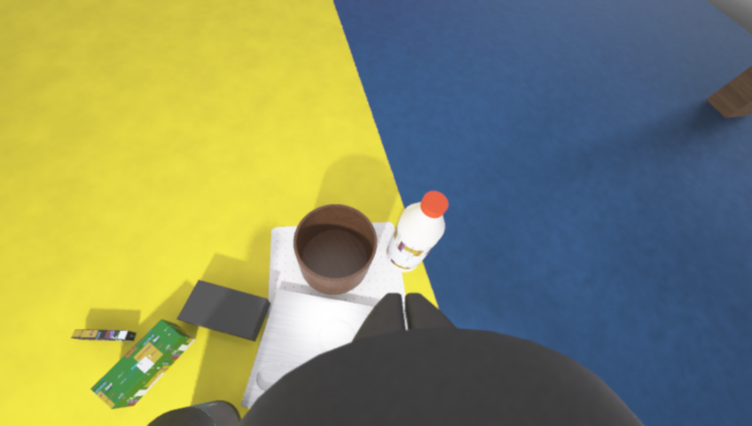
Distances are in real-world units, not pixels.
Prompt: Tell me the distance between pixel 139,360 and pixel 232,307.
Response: 10.7 centimeters

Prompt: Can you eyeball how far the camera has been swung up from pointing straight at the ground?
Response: 30 degrees

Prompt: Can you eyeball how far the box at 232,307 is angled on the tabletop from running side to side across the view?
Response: 13 degrees

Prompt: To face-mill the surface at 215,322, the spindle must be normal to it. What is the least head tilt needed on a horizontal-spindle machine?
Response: 90 degrees

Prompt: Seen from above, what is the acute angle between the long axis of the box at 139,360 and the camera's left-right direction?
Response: 57 degrees

